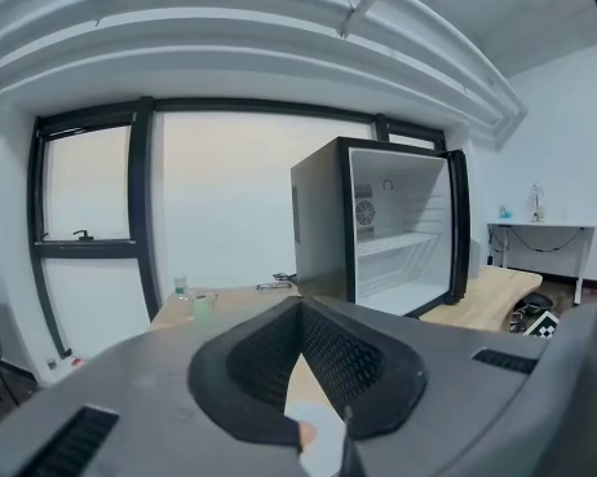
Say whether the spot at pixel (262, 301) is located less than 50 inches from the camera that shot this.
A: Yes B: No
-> A
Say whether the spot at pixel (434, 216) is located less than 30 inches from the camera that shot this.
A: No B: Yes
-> B
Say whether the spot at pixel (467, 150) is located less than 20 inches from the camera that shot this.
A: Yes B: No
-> B
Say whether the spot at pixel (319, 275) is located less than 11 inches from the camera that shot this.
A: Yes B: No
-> B
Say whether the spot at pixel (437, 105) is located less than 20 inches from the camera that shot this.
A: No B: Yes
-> A
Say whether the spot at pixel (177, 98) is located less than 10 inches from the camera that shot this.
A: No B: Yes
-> A
